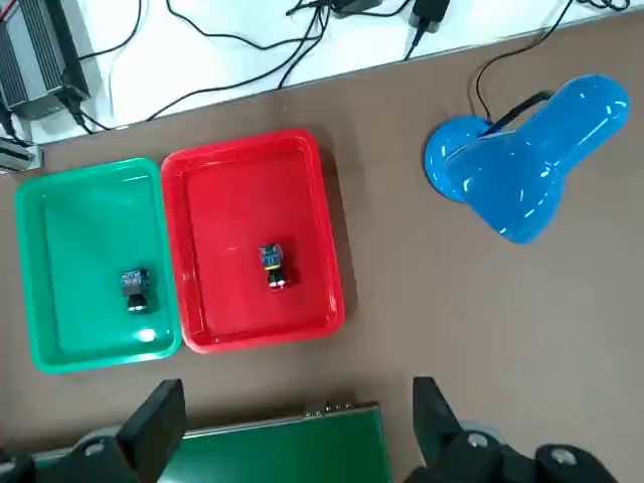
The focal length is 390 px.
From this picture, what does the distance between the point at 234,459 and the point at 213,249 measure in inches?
12.78

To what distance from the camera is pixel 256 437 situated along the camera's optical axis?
569 mm

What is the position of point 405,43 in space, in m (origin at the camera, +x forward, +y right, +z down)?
(0.646, 0.136, -0.333)

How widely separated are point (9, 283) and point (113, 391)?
0.271 meters

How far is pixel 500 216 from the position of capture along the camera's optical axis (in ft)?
1.040

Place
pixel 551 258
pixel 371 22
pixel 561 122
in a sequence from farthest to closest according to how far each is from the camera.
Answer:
pixel 371 22, pixel 551 258, pixel 561 122

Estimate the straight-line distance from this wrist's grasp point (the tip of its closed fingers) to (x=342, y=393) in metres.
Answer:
0.508

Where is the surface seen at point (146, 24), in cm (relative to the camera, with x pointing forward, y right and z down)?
(68.8, -31.5, -39.0)

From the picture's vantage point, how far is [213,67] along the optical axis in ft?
2.210

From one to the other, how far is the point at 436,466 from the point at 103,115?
2.571ft

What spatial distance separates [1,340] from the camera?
682 mm

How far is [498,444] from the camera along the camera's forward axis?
0.094 metres

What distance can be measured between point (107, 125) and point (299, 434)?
24.07 inches

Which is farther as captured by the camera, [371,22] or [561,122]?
[371,22]

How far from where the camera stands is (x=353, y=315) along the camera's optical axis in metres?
0.631

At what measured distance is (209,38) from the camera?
2.220 ft

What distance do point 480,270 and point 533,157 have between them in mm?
338

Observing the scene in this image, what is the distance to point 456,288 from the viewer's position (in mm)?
619

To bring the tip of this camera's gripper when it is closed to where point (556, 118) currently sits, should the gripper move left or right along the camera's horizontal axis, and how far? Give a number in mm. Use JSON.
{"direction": "right", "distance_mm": 189}

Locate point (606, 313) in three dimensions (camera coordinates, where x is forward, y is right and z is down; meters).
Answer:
(0.597, 0.437, 0.108)

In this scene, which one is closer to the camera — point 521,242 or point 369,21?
point 521,242

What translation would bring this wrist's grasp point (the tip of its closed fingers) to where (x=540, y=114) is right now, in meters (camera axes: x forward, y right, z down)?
(0.154, 0.183, -0.158)

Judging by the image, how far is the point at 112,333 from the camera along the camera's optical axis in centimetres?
66.2

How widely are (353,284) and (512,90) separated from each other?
407mm

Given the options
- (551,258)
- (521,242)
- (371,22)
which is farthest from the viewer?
(371,22)

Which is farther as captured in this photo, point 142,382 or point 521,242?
point 142,382

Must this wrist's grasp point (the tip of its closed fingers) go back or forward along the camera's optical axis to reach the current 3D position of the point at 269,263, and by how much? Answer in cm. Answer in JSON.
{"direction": "forward", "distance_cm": 45.2}
